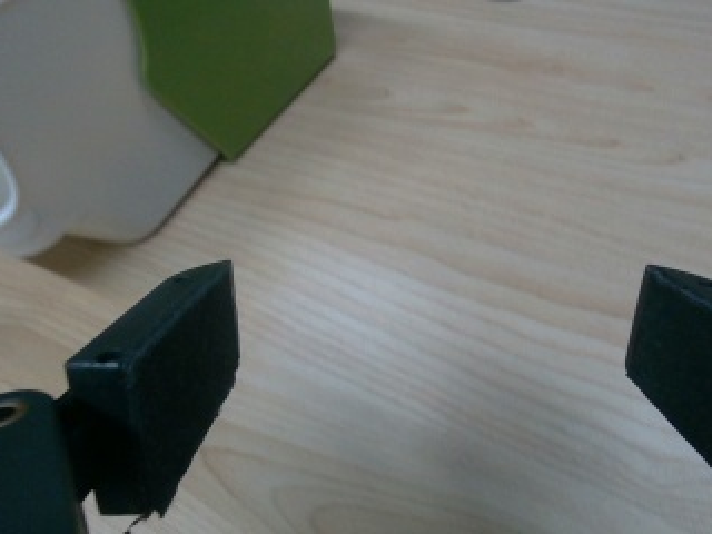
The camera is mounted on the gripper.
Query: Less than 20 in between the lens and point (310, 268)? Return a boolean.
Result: True
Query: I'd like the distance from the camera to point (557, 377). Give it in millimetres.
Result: The depth is 176 mm.
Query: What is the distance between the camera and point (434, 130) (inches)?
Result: It's roughly 10.7 in from the lens.
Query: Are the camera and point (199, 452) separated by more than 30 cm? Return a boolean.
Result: False
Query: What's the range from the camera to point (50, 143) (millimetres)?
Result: Close to 178 mm.
